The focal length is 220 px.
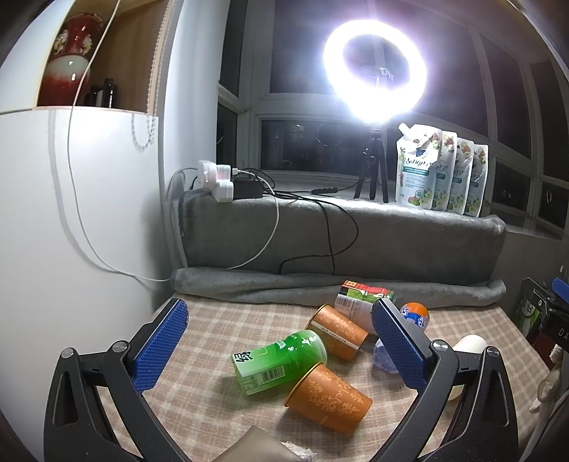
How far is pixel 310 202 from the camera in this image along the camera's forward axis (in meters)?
0.420

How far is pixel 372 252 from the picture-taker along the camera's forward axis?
416 mm

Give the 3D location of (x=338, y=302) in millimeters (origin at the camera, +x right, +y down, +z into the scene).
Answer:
(97, 110, 346)

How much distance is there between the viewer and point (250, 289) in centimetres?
42.5

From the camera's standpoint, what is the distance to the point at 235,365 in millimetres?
228

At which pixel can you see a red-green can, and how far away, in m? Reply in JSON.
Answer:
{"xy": [365, 297], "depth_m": 0.330}

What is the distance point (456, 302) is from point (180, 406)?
563 millimetres

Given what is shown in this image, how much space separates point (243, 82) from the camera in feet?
3.066

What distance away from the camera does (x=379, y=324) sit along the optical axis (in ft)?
0.311

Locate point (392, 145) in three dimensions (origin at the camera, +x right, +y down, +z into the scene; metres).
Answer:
(0.605, -0.494, 1.005)

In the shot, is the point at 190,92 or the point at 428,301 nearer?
the point at 428,301

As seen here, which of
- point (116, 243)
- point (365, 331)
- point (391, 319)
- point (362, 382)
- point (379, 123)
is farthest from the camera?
point (379, 123)

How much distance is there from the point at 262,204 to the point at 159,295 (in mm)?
326

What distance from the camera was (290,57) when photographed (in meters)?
0.909

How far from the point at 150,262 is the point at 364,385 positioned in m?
0.474

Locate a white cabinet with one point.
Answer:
(71, 231)

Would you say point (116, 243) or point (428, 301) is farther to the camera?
point (428, 301)

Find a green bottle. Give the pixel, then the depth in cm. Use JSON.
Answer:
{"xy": [279, 361], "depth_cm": 23.3}

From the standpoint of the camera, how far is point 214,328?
0.350 meters

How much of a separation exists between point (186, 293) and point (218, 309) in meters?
0.086
